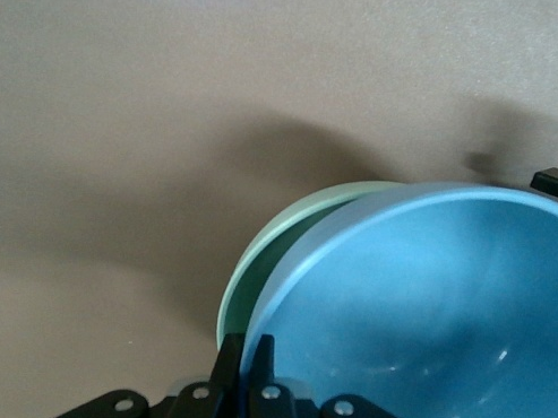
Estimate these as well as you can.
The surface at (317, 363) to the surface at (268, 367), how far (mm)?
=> It's about 59 mm.
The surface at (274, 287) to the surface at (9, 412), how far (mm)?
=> It's about 237 mm.
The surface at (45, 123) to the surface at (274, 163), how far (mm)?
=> It's about 106 mm.
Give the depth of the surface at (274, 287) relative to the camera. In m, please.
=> It's about 0.131 m away.
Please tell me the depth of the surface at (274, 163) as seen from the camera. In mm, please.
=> 212 mm or so.
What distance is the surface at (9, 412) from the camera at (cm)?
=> I'd estimate 26.7 cm.
